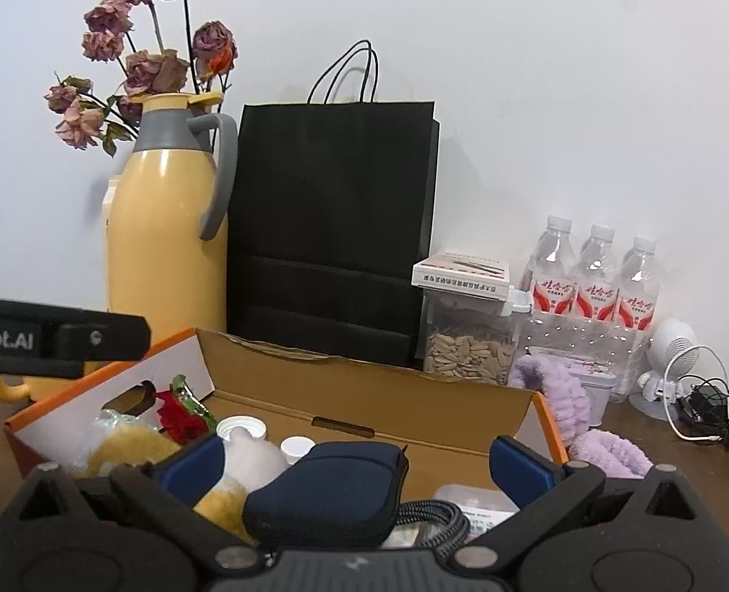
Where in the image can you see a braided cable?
(435, 516)

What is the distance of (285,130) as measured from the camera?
18.37 inches

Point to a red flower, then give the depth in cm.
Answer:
(180, 420), 28.4 cm

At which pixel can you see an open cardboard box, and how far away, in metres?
[369, 385], 0.341 metres

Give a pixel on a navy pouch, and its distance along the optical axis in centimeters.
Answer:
(325, 494), 17.0 centimeters

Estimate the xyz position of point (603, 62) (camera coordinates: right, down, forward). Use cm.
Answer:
(33.1, -33.9, 42.9)

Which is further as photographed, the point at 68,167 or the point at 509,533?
the point at 68,167

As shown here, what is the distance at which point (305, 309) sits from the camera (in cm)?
48.7

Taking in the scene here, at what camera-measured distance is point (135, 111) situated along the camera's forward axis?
16.09 inches

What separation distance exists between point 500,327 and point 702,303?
0.359m

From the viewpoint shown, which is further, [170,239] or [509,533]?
[170,239]

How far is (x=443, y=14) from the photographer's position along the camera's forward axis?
47.4cm

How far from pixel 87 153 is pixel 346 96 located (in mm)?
572

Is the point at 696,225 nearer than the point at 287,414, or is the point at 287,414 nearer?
the point at 287,414

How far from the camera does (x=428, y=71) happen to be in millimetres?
500

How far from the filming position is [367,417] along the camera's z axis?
1.142 ft

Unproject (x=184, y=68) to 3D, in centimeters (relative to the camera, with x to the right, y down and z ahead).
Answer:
(-21.6, -28.6, 40.9)

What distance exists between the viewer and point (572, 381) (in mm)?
338

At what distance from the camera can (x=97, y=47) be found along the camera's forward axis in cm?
40.9

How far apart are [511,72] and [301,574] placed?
1.923 ft

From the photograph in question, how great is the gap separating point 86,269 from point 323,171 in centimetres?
61.3
